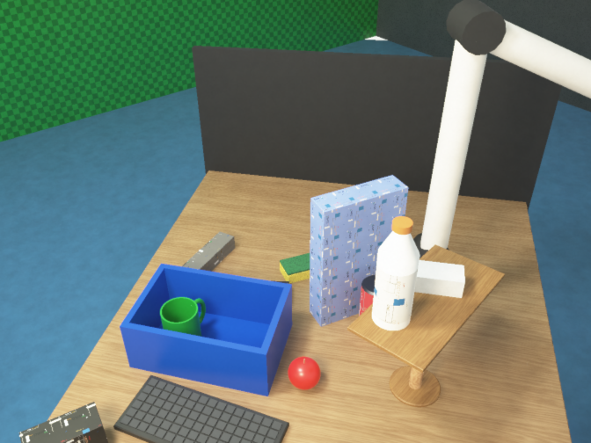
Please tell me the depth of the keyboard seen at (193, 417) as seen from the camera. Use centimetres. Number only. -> 107.9
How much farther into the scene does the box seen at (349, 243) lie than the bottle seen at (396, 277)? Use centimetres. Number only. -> 29.3
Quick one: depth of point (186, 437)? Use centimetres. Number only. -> 104.8
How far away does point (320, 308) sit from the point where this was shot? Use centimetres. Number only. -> 126.5
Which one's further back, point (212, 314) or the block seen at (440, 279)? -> point (212, 314)
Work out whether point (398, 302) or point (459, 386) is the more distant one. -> point (459, 386)
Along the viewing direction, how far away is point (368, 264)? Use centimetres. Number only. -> 125.2
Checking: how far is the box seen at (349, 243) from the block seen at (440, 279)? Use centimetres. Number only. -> 23.0
